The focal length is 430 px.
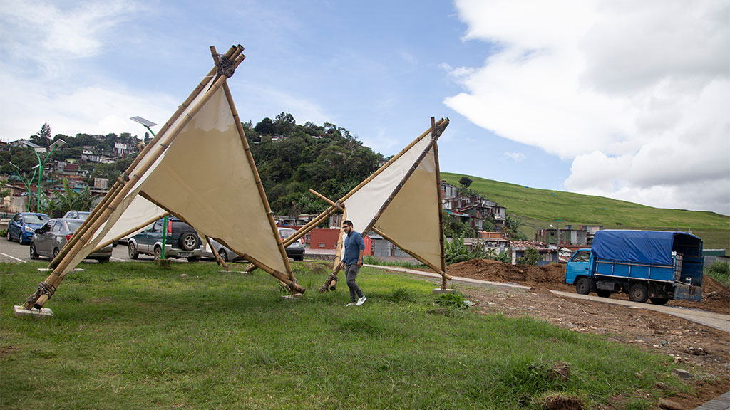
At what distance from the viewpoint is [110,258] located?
642 inches

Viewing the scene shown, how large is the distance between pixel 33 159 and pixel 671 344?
93.7 metres

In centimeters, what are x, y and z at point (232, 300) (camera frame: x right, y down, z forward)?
(-272, 196, 885)

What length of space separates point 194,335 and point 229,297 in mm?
3254

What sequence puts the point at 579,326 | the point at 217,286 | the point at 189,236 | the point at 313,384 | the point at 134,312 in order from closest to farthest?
1. the point at 313,384
2. the point at 134,312
3. the point at 579,326
4. the point at 217,286
5. the point at 189,236

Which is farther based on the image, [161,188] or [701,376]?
[161,188]

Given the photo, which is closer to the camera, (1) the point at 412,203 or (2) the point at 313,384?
(2) the point at 313,384

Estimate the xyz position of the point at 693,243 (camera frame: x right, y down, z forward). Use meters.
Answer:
(12.24, 1.45, 16.14)

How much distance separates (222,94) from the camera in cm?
843

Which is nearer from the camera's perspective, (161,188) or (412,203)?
(161,188)

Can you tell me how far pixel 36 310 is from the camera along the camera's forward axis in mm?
6289

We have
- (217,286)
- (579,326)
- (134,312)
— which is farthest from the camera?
(217,286)

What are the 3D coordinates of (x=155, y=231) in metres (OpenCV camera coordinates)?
(-8.26, 1.06, 17.08)

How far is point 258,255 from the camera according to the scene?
8867 millimetres

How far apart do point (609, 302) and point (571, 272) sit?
3597 millimetres

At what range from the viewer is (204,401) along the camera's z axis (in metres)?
3.93

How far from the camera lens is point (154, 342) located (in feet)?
18.1

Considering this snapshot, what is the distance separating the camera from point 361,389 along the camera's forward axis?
432 cm

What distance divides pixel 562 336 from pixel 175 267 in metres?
11.9

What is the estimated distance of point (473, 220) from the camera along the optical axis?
6025 cm

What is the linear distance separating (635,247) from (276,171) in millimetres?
56666

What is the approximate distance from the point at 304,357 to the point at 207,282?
7003 mm

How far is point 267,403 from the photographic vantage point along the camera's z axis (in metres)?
3.93
